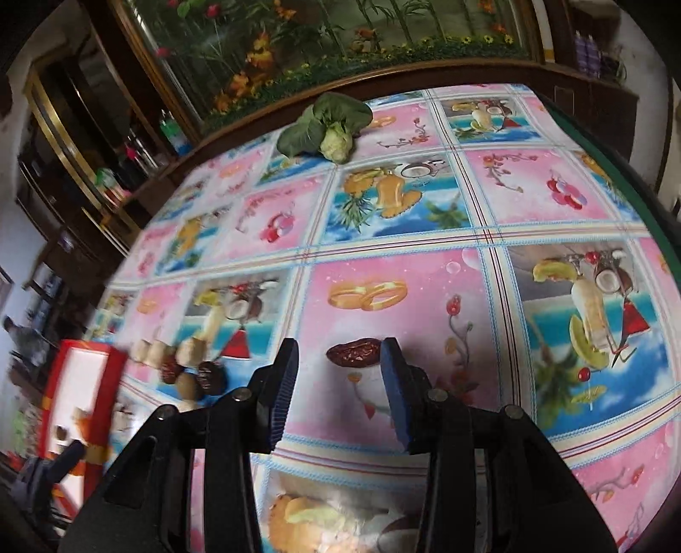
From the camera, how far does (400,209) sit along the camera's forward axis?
21.2 cm

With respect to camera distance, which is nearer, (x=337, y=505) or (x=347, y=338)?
(x=337, y=505)

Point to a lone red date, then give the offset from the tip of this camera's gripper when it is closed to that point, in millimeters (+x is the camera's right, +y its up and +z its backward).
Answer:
[353, 353], offset (7, -2, -6)

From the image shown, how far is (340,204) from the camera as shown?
0.25m

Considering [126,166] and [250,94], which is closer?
[250,94]

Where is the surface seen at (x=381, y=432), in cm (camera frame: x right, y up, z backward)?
(2.3, -7.8, -11.7)

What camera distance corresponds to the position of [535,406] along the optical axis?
0.09 meters

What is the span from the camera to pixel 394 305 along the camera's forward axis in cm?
16.0

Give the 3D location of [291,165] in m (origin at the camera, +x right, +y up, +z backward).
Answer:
(-0.069, 0.171, -0.358)

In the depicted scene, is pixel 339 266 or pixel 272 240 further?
pixel 272 240

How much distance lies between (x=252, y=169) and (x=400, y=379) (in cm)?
42.9

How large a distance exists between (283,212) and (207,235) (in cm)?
12.2

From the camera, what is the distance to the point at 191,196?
0.46 meters

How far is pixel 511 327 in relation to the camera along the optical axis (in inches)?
4.83

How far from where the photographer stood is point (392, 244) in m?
0.19

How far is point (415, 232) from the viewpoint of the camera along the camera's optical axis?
0.624 feet

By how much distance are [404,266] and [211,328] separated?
0.17 metres

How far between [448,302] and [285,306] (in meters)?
0.11
